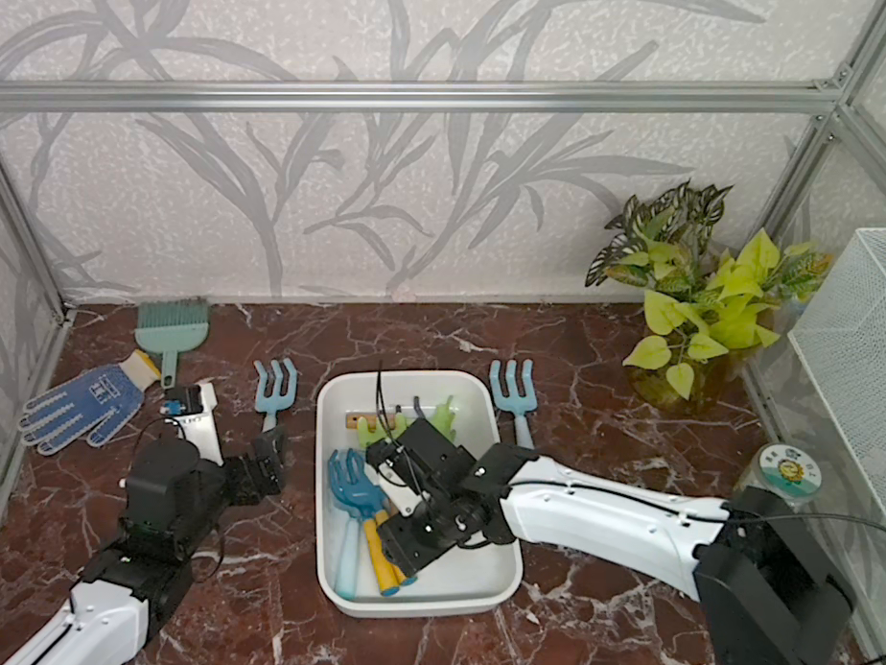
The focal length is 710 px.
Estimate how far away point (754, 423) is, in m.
1.078
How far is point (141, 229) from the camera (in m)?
1.161
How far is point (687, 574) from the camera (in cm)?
49.6
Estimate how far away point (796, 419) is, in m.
1.107
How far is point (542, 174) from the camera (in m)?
1.083
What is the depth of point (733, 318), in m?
0.882
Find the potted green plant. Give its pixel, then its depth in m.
(704, 305), 0.911 m
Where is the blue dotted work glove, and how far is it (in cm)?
(106, 396), 109.9 cm
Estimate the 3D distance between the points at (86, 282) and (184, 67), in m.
0.459
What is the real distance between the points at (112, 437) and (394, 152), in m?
0.599
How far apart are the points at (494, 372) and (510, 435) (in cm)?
11.5
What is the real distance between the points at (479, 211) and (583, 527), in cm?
68.8
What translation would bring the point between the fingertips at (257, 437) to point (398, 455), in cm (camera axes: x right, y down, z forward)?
16.3, 0.4, -13.3
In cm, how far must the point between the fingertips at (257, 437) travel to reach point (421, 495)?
23.2
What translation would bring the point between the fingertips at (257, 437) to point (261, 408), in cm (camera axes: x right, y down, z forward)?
-2.9, -2.0, 23.2
